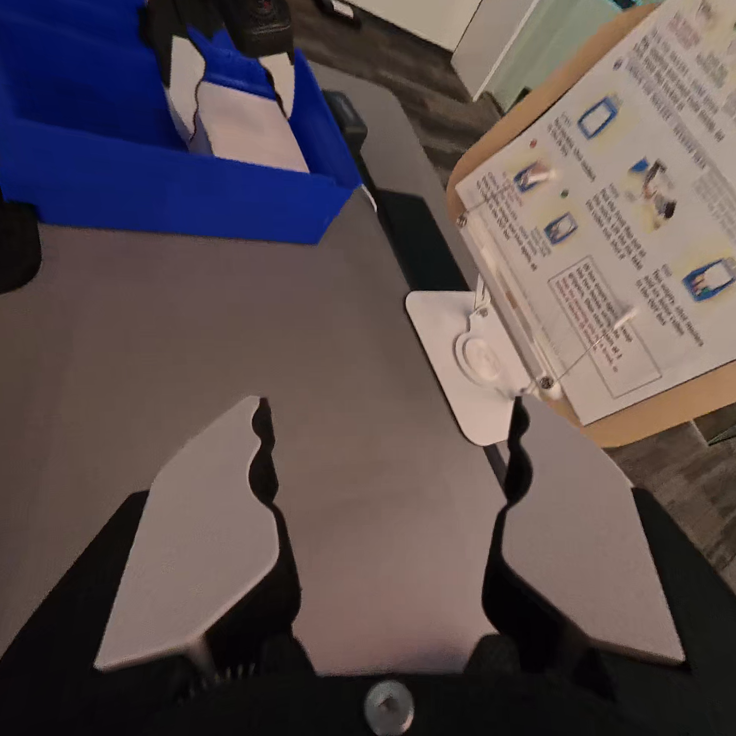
depth of the spot at pixel (679, 252): 33.4 cm
depth of the spot at pixel (450, 574): 38.3 cm
depth of the spot at pixel (422, 662): 32.9 cm
depth of the spot at pixel (659, 234): 34.4 cm
depth of the spot at pixel (270, 572): 6.8 cm
depth of the spot at pixel (115, 504): 30.3 cm
